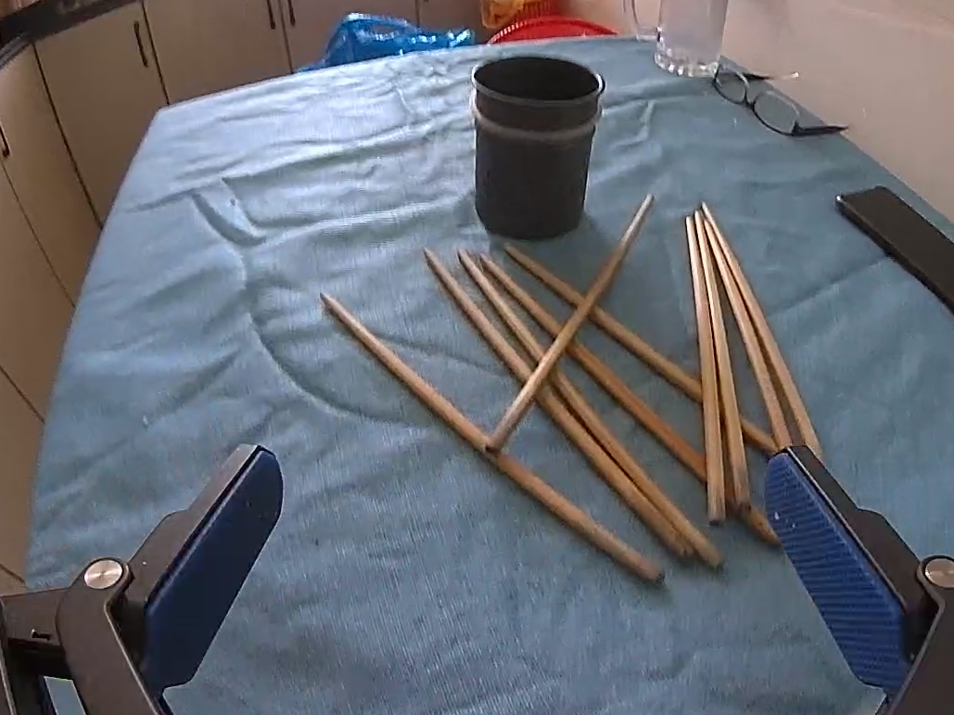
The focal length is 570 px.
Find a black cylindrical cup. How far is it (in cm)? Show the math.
Position in the image: (535, 145)
Endpoints: (475, 147), (591, 147)
Size in the image = 591 - 475 = 116 px
True size ≈ 7.1 cm
Depth = focal length · true size / size in the image = 570 · 7.1 / 116 = 34.9 cm
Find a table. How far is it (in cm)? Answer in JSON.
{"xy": [363, 669], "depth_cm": 17.3}
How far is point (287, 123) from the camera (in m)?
0.501
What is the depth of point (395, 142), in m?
0.468
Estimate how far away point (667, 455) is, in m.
0.252
